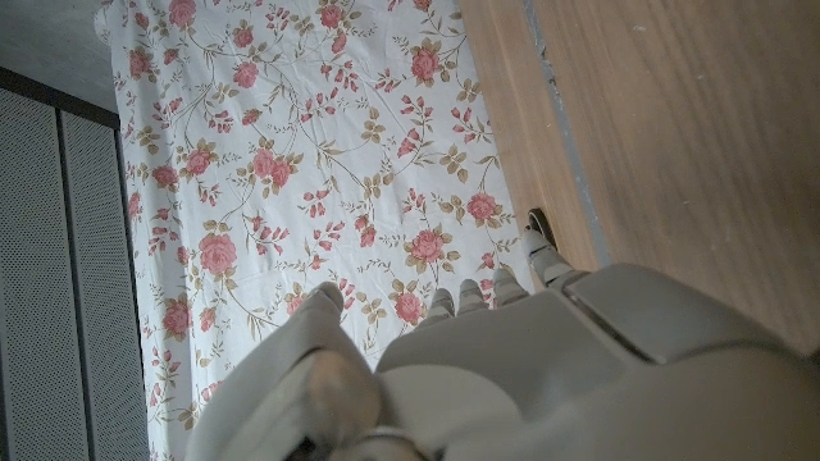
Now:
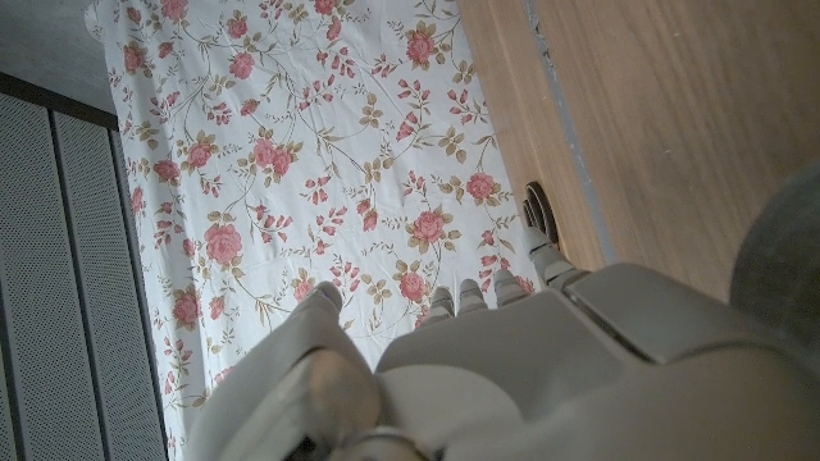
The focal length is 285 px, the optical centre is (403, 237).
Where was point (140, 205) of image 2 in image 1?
[137, 210]
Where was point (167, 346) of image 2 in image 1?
[154, 356]
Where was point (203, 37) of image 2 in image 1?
[208, 45]
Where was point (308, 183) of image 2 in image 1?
[306, 196]
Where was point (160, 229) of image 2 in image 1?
[155, 236]
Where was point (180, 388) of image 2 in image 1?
[165, 401]
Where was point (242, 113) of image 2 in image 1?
[244, 122]
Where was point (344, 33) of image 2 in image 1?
[348, 47]
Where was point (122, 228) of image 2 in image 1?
[122, 229]
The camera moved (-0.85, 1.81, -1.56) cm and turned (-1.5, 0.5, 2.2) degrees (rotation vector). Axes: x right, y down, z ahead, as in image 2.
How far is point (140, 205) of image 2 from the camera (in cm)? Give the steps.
Match in image 1: (137, 210)
Lens distortion: small
Corrected for the turn = (137, 210) rotated by (1.5, -0.5, -2.2) degrees = (131, 213)
Shift in x = 131 - 140 = -9 px, too small to triangulate
Estimated depth ~ 68.4 cm
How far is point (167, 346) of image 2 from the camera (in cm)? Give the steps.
Match in image 1: (154, 356)
Lens distortion: small, but non-square pixels can throw off triangulation
Estimated depth ~ 63.2 cm
